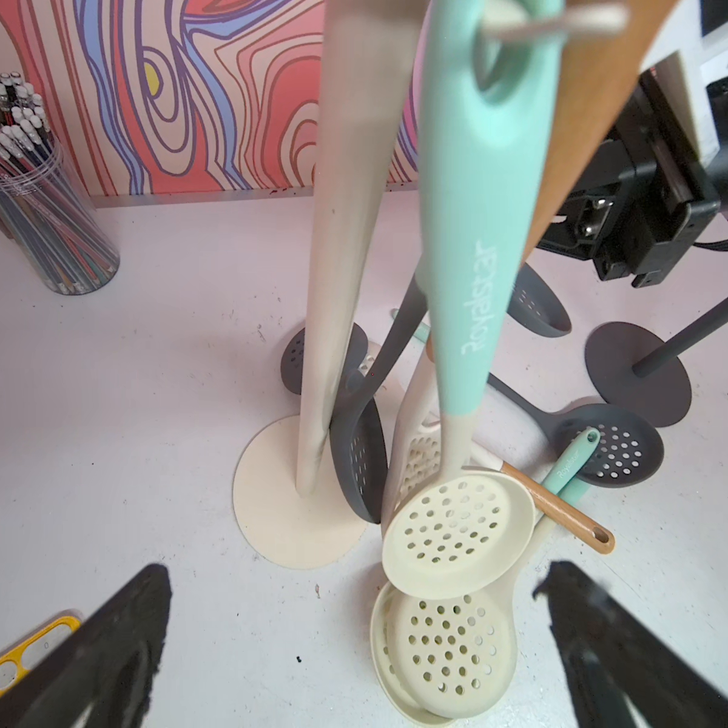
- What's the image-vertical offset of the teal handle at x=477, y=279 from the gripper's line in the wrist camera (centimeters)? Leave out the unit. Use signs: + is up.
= 6.6
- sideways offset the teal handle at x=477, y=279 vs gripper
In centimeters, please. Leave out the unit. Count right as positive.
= 2.3
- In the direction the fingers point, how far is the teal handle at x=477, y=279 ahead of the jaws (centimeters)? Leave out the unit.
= 1.3
